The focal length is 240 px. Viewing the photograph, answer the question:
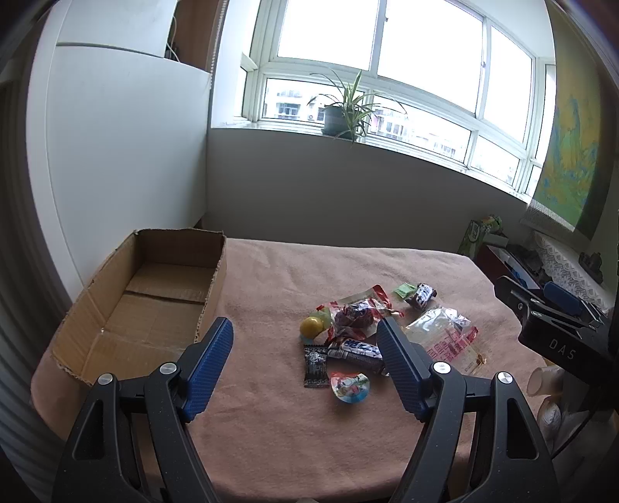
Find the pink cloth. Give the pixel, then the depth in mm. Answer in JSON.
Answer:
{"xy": [271, 279], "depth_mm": 360}

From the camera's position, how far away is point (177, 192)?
57.3cm

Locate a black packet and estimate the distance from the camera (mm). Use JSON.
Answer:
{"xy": [315, 366], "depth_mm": 239}

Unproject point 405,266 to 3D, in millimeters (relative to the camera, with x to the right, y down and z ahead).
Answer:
(194, 17, 434)

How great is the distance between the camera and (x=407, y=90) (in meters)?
1.155

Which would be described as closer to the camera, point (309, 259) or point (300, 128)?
point (309, 259)

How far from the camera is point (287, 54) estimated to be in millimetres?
1065

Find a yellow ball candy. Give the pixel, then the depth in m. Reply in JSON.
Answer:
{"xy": [312, 326], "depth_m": 0.272}

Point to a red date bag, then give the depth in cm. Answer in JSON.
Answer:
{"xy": [358, 315], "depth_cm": 27.0}

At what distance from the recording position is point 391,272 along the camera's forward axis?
410 mm

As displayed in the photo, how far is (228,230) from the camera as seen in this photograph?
87.4 cm

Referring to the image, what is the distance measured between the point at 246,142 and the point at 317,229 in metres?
0.401

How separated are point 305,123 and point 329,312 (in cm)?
137.9

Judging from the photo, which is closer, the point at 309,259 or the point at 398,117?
the point at 309,259

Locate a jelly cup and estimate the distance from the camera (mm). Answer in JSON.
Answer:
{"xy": [350, 387], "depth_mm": 214}

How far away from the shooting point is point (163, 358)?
21.4 centimetres

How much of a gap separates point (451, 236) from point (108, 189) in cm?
115.2

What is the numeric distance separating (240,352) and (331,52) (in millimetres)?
1608

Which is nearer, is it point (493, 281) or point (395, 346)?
point (395, 346)

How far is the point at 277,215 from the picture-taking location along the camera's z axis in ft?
2.776

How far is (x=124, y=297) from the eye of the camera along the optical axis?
0.269 meters

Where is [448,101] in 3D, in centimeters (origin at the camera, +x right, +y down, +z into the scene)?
(101.9, -111.0, 119.5)
